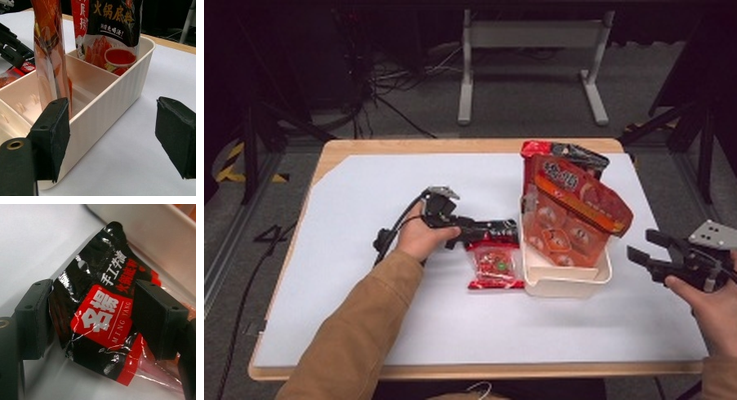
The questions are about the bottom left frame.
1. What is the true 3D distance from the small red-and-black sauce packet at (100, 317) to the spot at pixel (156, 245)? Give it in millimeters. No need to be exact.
Around 92 millimetres
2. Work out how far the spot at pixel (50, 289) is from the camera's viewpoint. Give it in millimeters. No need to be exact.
Around 92 millimetres
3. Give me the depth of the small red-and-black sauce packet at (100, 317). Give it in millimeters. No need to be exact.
Around 104 millimetres
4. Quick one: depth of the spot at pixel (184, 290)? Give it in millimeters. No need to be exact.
Around 173 millimetres
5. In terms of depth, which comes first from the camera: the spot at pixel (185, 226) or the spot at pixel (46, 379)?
The spot at pixel (46, 379)
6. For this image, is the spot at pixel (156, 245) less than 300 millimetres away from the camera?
Yes
